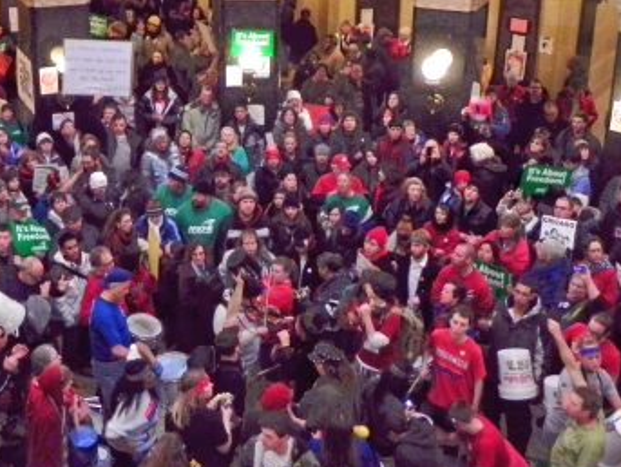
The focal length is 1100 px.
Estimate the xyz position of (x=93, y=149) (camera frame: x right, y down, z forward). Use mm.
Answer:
(-2439, -941, 12235)

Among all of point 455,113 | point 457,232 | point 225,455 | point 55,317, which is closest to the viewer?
point 225,455

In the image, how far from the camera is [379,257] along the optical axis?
1060 centimetres

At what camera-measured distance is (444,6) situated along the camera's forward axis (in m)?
16.0

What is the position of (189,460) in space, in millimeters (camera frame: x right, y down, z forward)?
(-816, 1514, 7471)

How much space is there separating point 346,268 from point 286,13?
39.0 ft

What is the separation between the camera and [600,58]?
20.1 metres

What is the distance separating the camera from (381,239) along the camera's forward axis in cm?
1073

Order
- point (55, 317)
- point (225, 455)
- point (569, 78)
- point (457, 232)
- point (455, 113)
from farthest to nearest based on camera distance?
1. point (569, 78)
2. point (455, 113)
3. point (457, 232)
4. point (55, 317)
5. point (225, 455)

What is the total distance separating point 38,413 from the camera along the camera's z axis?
7647 millimetres

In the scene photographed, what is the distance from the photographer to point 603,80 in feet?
66.6

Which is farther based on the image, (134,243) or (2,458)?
(134,243)

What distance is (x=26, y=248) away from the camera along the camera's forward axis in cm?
1044

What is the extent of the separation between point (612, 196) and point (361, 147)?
10.6 ft

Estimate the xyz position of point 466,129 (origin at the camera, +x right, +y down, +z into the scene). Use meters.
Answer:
(2.00, -1.35, 14.40)

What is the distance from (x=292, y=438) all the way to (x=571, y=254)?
15.9 feet

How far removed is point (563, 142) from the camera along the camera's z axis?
44.9ft

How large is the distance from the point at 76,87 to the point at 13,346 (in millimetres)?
6768

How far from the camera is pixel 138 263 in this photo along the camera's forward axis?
1034cm

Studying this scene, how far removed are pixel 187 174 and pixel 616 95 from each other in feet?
20.2

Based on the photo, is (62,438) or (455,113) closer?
(62,438)

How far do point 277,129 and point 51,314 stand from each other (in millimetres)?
5333

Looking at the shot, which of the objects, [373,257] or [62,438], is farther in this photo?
[373,257]
